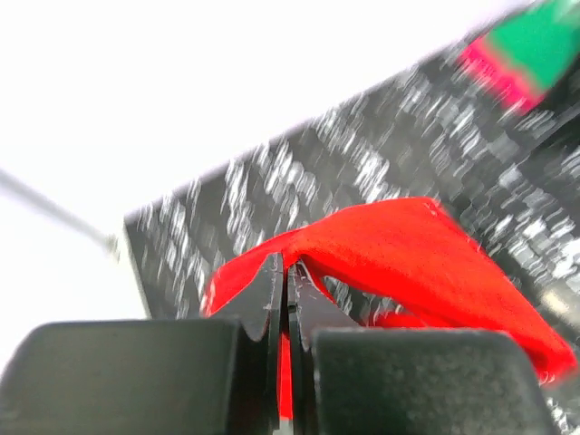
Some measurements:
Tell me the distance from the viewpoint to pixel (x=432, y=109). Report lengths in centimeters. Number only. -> 76
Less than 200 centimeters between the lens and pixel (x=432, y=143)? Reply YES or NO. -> YES
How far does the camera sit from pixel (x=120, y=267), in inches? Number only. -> 28
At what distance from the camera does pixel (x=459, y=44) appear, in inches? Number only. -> 33
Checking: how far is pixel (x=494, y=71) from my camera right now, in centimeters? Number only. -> 75
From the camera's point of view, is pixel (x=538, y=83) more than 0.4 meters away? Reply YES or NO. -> YES
